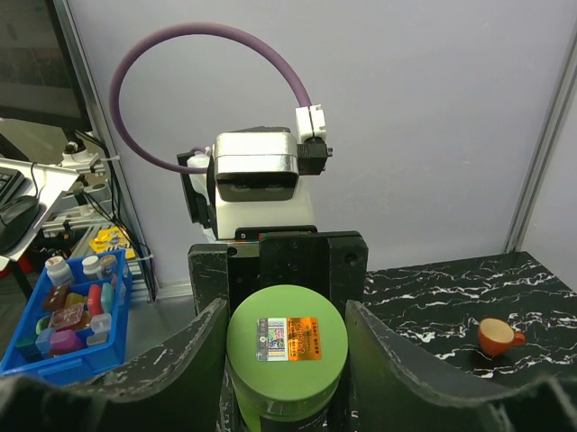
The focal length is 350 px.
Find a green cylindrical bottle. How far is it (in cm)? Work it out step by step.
Position in the image: (287, 346)
Edges: (228, 358), (345, 358)
Size in the image = 345 − 228 = 117 px
Actual size ≈ 4.5 cm
Depth = focal length × actual size / size in the image = 350 × 4.5 / 117 = 13.5 cm
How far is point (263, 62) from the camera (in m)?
0.657
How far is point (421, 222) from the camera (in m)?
0.983
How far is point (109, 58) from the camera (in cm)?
61.3
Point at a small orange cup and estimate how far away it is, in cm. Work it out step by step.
Position in the image: (498, 337)
Edges: (479, 342), (511, 328)
Size in the image = √((511 − 479)² + (342 − 328)²) = 35 px
Actual size ≈ 6.4 cm
Depth = focal length × actual size / size in the image = 350 × 6.4 / 35 = 64.0 cm
